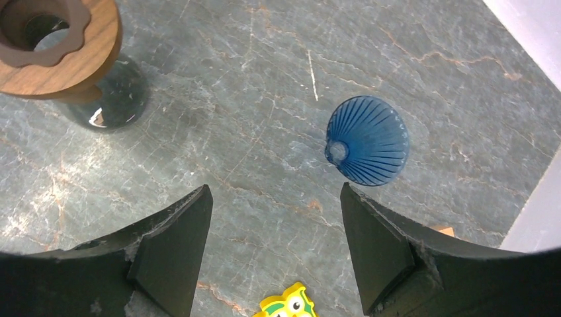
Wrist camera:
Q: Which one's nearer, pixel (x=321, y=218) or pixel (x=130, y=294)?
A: Pixel (x=130, y=294).
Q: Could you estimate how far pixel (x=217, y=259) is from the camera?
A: 12.7 inches.
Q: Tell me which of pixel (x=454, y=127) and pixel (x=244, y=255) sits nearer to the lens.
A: Pixel (x=244, y=255).
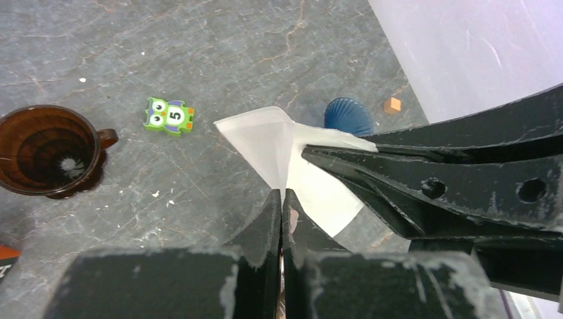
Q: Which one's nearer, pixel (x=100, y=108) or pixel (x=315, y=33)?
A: Pixel (x=100, y=108).
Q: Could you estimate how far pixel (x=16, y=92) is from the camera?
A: 15.4 inches.
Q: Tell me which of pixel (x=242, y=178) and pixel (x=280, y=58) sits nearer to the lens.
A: Pixel (x=242, y=178).
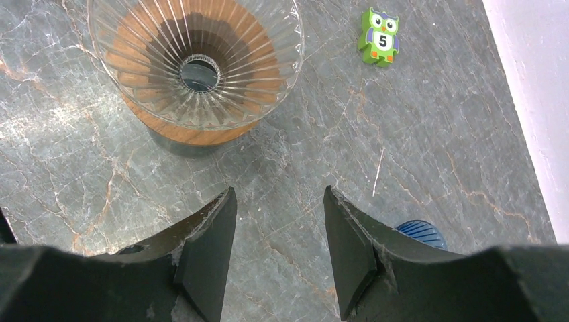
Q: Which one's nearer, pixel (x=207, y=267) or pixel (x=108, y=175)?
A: Pixel (x=207, y=267).
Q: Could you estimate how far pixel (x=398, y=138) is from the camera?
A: 16.1 inches.
